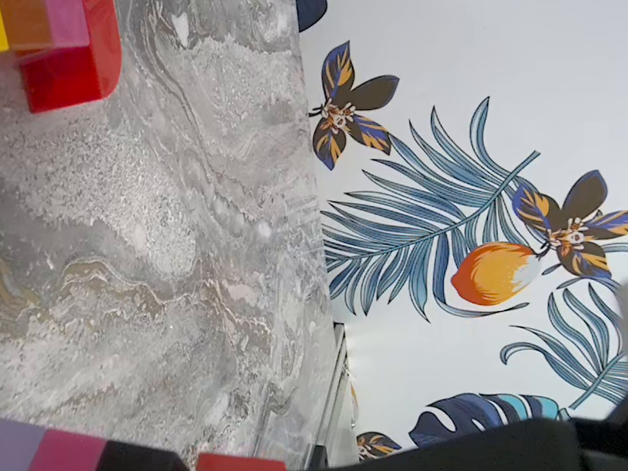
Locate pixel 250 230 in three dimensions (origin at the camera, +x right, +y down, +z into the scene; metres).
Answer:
(-0.050, -0.004, 0.388)

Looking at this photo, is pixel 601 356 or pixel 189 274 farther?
pixel 601 356

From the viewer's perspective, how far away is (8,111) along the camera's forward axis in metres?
0.15

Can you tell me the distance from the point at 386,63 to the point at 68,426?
0.55 meters

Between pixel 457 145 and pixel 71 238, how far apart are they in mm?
540

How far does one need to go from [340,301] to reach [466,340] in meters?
0.16

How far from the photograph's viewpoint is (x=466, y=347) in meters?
0.74

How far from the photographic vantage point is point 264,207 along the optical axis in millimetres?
421

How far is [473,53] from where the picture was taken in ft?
2.04

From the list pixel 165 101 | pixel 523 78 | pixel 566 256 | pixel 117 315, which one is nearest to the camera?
pixel 117 315

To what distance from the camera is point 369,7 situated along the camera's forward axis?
622mm

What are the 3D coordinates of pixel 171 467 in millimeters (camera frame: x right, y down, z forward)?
(-31, 47, 107)

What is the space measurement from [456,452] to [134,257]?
0.496ft

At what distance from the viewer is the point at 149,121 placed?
244mm

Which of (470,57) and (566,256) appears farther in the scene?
(566,256)

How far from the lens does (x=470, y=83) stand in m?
0.63

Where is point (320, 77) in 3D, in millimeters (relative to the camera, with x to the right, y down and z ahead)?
(-2, -176, 654)

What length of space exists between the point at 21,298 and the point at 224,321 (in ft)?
0.61

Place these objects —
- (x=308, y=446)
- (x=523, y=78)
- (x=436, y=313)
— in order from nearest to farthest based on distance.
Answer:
(x=308, y=446) < (x=523, y=78) < (x=436, y=313)

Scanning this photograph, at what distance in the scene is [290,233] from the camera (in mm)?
504

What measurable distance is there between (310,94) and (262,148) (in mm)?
254

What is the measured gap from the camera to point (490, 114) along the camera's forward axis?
640 millimetres

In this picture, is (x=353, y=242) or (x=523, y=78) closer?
(x=523, y=78)
